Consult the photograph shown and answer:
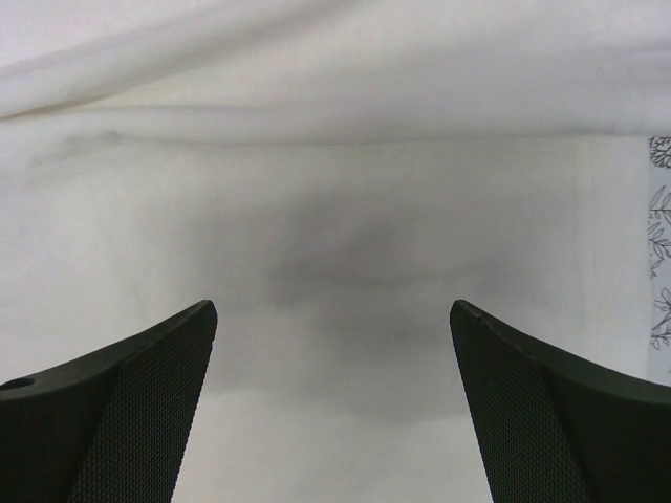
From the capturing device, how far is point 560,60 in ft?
0.46

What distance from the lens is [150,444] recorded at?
0.10 metres

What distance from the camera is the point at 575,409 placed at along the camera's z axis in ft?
0.23

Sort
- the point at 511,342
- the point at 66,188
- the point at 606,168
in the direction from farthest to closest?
the point at 66,188, the point at 606,168, the point at 511,342

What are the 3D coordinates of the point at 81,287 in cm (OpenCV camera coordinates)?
(-11.2, 1.4, 18.0)

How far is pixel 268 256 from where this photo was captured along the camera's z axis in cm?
16.8

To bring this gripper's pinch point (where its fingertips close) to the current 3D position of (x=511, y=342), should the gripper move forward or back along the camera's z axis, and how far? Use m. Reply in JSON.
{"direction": "back", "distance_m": 0.049}

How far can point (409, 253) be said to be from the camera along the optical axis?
16.3cm

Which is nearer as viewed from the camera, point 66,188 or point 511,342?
point 511,342

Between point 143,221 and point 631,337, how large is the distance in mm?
204

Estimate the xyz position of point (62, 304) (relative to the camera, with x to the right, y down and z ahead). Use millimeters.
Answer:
(-123, 22, 183)

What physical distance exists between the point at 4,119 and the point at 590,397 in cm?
21.3

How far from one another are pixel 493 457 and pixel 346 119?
0.387 feet

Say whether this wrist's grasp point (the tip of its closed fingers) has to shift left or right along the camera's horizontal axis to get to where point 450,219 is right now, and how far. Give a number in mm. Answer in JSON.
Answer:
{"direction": "right", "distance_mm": 45}

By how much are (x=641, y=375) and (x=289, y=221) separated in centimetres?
15.7

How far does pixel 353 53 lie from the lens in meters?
0.14

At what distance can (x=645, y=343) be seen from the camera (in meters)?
0.16

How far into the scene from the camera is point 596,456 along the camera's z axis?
0.07 meters

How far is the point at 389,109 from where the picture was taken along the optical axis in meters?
0.15

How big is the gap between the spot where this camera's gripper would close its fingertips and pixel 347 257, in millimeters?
25

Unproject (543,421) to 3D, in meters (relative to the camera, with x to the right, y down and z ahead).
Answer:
(0.042, 0.033, 0.082)

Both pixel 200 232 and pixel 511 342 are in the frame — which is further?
pixel 200 232

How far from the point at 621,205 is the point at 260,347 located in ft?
0.50

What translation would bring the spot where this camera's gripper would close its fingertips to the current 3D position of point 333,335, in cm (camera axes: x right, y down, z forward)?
(0.1, 1.5, 2.6)

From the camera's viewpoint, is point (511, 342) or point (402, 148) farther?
point (402, 148)

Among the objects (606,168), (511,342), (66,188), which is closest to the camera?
(511,342)

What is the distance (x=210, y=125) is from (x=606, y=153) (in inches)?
5.73
